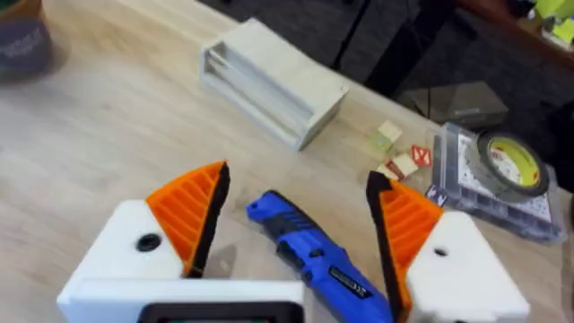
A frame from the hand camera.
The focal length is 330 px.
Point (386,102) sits 54.9 cm from the camera.
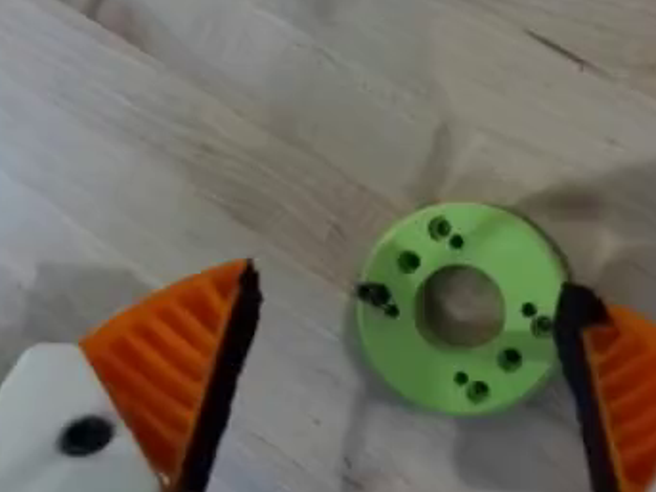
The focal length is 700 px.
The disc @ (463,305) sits 29.7 cm from the camera.
